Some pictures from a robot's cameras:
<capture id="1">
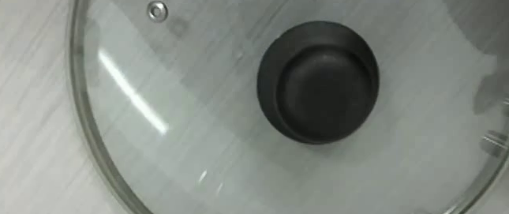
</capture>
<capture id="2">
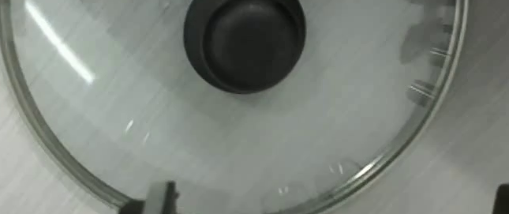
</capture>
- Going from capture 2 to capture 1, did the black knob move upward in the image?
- no
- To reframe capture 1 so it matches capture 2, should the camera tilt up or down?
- down
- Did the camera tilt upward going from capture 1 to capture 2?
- no
